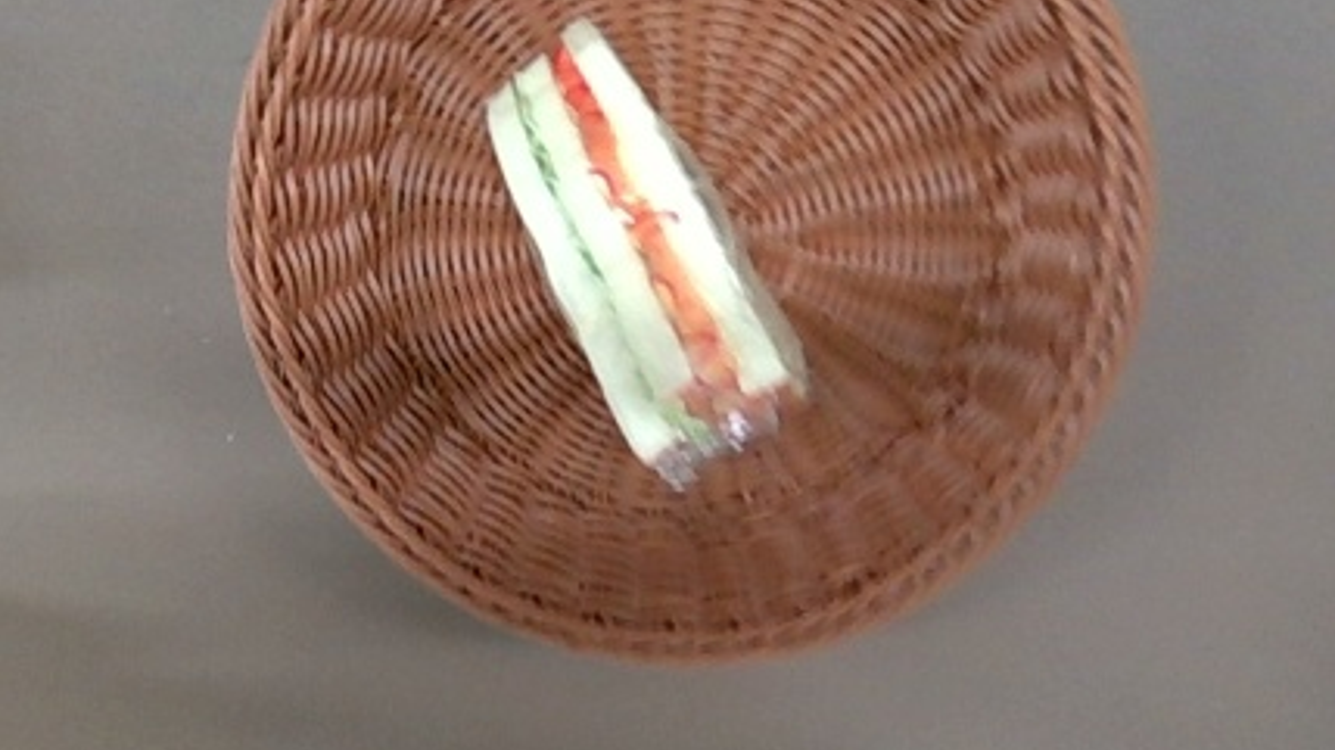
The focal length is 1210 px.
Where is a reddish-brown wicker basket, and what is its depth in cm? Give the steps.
Position in the image: (953, 82)
Endpoints: (228, 197), (1149, 197)
Size in pixels = 1149 - 228 = 921 px
Actual size ≈ 28.9 cm
Depth = focal length × actual size / size in pixels = 1210 × 28.9 / 921 = 38.0 cm
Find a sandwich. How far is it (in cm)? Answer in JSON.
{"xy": [642, 253], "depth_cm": 34.3}
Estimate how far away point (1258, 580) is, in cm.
47.3
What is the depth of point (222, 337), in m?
0.45
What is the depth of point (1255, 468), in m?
0.46
